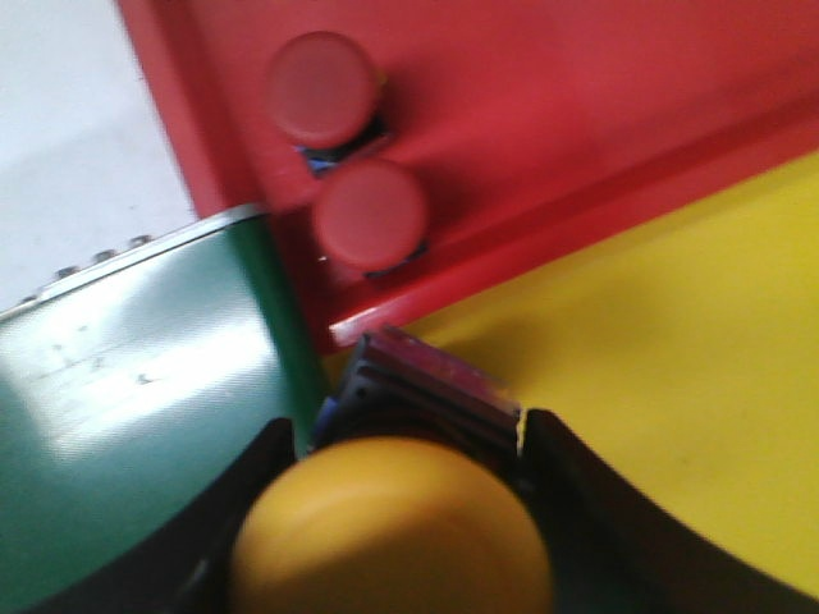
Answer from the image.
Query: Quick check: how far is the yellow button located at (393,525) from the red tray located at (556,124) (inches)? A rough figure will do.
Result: 10 inches
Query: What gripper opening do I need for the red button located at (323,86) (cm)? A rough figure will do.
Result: 4 centimeters
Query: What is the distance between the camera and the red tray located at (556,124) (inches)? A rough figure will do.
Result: 11 inches
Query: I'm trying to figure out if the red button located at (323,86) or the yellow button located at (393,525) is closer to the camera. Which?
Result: the yellow button
